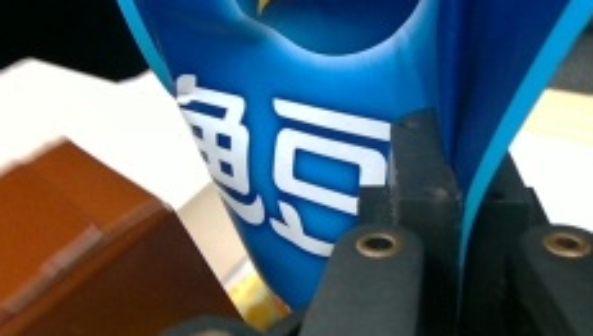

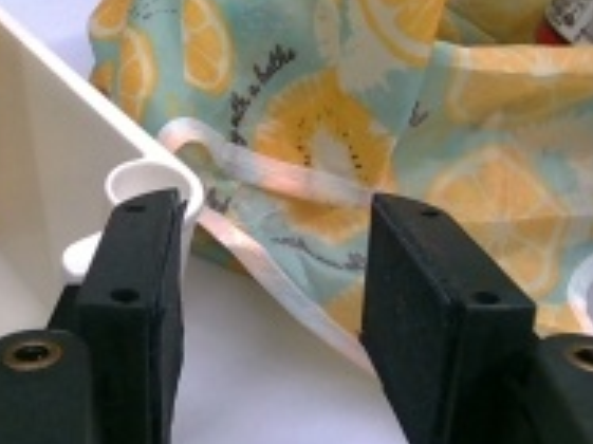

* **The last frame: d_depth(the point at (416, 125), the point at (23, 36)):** 3 cm.
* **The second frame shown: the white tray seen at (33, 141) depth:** 17 cm.
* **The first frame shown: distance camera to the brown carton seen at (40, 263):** 13 cm.
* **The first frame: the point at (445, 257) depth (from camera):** 8 cm.
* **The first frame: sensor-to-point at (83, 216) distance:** 13 cm.
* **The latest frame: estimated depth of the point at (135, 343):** 8 cm.
